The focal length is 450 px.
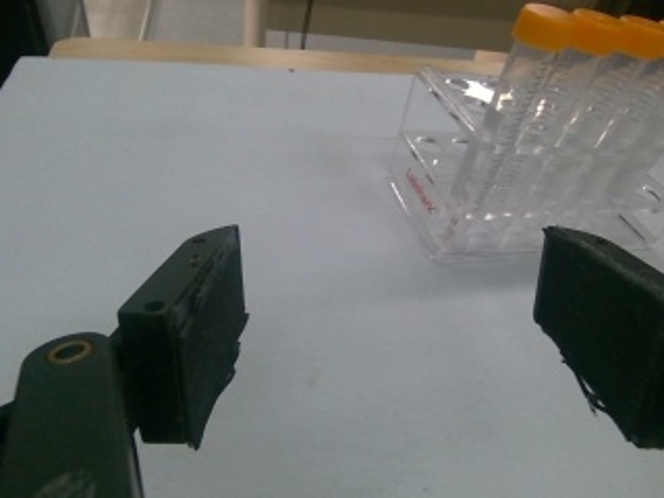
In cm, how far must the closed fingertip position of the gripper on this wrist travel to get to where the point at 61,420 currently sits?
7.6

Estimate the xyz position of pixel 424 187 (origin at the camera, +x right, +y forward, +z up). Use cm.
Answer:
(5.5, 26.7, 3.7)

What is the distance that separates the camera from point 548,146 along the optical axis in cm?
20.3

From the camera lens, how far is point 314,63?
0.46 meters

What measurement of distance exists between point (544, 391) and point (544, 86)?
5.07 inches

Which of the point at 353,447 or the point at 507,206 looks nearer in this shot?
the point at 353,447

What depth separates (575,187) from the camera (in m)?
0.23

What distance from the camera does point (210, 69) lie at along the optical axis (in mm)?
362

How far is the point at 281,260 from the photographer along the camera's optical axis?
0.720 ft

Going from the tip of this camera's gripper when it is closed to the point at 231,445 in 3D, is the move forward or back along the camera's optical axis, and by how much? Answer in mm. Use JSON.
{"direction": "forward", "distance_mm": 40}

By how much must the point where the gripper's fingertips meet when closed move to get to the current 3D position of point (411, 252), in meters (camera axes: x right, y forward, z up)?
(0.029, 0.126, 0.005)

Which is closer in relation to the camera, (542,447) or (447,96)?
(542,447)

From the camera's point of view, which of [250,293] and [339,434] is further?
[250,293]

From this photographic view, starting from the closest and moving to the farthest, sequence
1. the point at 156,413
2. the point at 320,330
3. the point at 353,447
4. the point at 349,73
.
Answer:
the point at 156,413 < the point at 353,447 < the point at 320,330 < the point at 349,73

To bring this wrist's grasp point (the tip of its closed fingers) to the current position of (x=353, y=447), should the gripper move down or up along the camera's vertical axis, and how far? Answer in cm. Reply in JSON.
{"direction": "down", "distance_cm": 6.3}

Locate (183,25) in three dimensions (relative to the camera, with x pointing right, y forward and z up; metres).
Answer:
(-0.753, 2.289, 1.136)

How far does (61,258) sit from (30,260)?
12 mm

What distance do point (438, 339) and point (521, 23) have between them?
0.13 meters

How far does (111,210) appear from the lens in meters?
0.23

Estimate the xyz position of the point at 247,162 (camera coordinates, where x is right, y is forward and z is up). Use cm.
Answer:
(-5.1, 27.6, 5.3)

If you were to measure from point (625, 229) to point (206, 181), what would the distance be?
0.859ft

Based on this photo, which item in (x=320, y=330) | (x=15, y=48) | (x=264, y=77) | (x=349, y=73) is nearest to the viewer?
(x=320, y=330)

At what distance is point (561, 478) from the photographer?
0.16 meters

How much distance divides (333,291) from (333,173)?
9.8cm

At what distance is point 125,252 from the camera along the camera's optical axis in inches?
8.19

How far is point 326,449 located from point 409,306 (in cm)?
7.9

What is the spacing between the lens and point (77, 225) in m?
0.22
